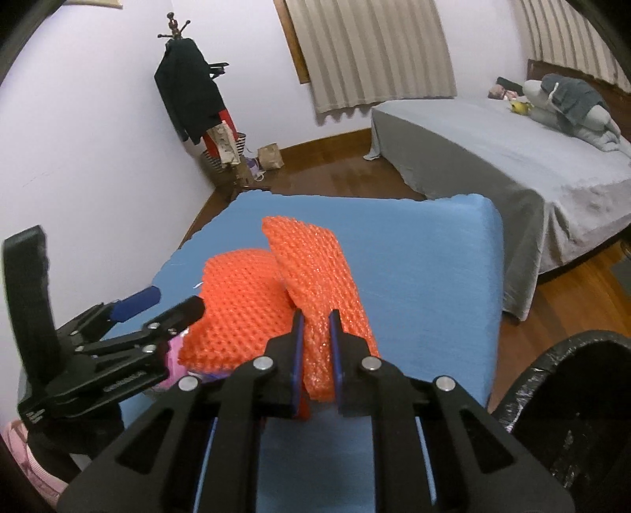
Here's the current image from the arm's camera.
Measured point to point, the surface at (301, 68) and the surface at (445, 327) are 2.36 m apart.
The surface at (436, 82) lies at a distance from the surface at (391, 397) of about 2.72 m.
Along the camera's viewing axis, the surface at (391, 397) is 0.06 m out.
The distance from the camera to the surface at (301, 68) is 1.71 m.
